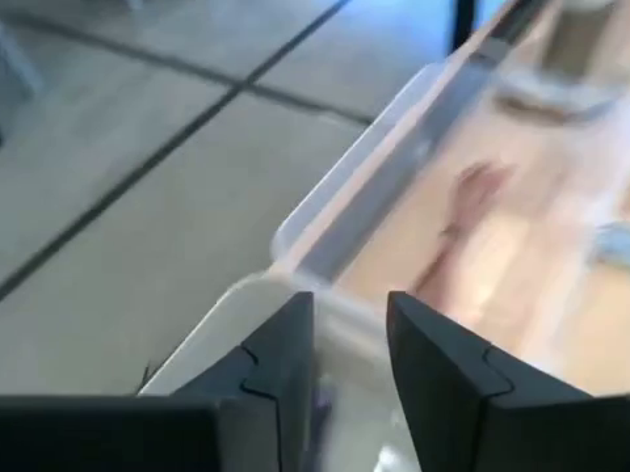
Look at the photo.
Prompt: Guess how far the point at column 57, row 101 is from the lens.
Response: 2.36 m

Prompt: Find out if the point at column 399, row 39 is farther than 0.9 m from the camera
Write 1 for yes and 0 for no.
Response: 1

Prompt: Would you say the point at column 593, row 95 is behind the point at column 38, row 349, depth-wise, from the camera's view? Write 1 for yes and 0 for no.
Response: 0

Prompt: which one closer to camera, the point at column 133, row 307 or the point at column 394, row 176?
Response: The point at column 394, row 176

Prompt: Using depth, how far is the point at column 593, row 95 from the point at column 399, row 39?
Response: 2.00 m

Prompt: Between the point at column 394, row 176 and the point at column 133, row 307, how far is it?
Response: 1.29 m

